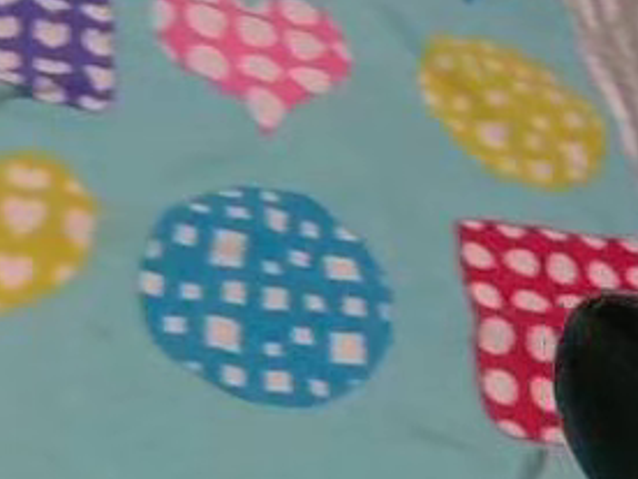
A string stretched from pixel (139, 61) to pixel (345, 126) would measure 125 millimetres.
The vector from pixel (340, 179) to pixel (119, 306) has a length of 160 millimetres.
From the viewpoint of this photo, pixel (340, 179) is 533 millimetres away.
The estimated depth of pixel (257, 422) from the camera is 420 millimetres.
The distance from pixel (190, 107) to pixel (257, 422) is 191 millimetres.
The depth of pixel (292, 220) is 500 millimetres.
Seen from the camera, pixel (119, 306) lies at a depth of 430 millimetres.
Seen from the camera, pixel (345, 126) lies at a depth of 560 millimetres.
